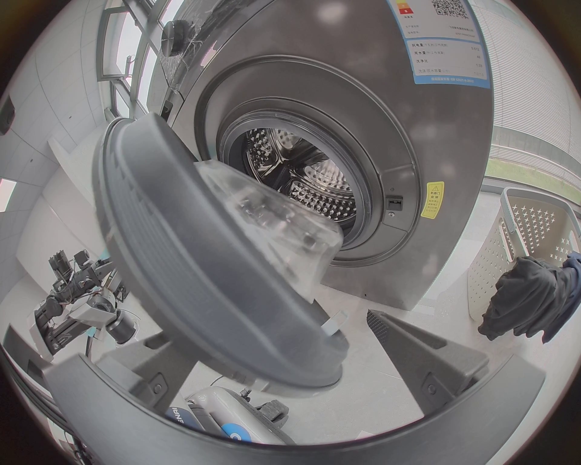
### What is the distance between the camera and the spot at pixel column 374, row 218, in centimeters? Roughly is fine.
21 cm

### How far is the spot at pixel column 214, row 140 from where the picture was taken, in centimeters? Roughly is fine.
25 cm

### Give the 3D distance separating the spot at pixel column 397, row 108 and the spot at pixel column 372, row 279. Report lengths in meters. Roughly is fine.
0.36 m

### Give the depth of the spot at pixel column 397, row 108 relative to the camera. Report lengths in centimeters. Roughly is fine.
9 cm

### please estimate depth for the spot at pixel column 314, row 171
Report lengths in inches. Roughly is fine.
22 in

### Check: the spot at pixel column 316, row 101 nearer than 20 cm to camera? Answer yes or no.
yes

